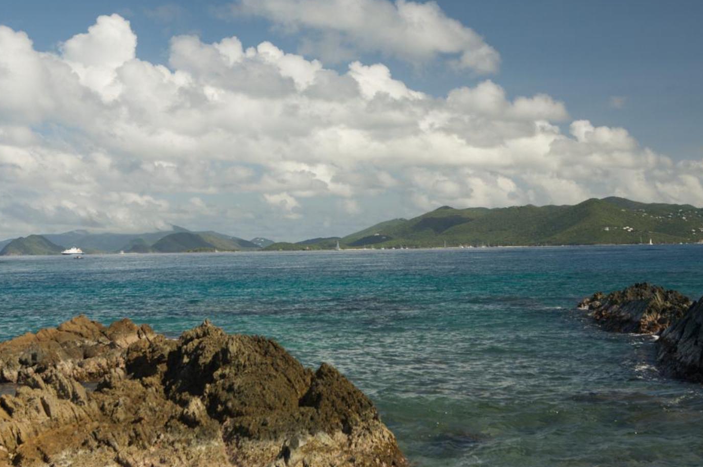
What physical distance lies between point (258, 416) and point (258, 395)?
111 cm

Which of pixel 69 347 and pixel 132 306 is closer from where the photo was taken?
pixel 69 347

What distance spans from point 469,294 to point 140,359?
179 feet

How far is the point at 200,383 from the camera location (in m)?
22.5

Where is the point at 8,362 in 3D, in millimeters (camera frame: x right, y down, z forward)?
(-18967, 7205, 32505)

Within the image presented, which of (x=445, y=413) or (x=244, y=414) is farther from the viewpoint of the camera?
(x=445, y=413)

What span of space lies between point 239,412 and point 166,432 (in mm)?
2357

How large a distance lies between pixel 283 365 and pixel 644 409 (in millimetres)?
15365

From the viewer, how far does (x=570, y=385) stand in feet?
93.9

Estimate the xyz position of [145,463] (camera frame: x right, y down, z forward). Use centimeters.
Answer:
(-624, 701, 1772)

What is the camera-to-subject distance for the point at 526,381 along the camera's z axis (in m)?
29.6

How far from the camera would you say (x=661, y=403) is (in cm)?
2524

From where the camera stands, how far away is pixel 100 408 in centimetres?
2116

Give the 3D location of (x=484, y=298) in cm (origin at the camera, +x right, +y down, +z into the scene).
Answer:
(1644, 811, 7182)

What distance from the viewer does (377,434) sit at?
61.0ft

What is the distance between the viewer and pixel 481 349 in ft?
126

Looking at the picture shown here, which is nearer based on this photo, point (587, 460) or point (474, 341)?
point (587, 460)

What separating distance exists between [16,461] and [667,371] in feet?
100

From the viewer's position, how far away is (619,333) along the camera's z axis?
1796 inches

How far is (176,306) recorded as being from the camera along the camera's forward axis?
70.4 metres

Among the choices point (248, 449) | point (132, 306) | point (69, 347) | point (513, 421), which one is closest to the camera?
point (248, 449)

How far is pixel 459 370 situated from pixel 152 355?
1613cm

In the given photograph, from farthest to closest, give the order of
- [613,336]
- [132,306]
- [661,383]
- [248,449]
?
[132,306] > [613,336] > [661,383] > [248,449]
